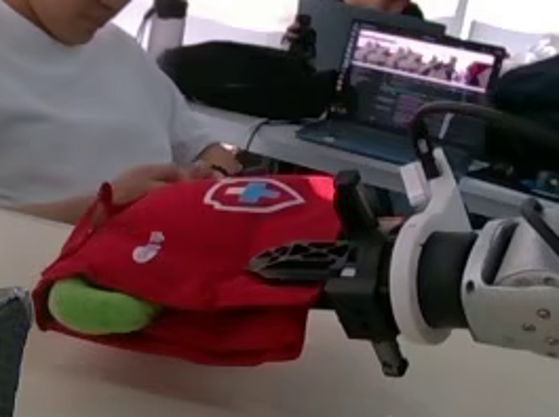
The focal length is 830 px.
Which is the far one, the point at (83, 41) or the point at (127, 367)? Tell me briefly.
Looks like the point at (83, 41).
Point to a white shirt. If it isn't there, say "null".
(11, 112)
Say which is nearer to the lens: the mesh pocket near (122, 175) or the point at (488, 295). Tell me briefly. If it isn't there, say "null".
null
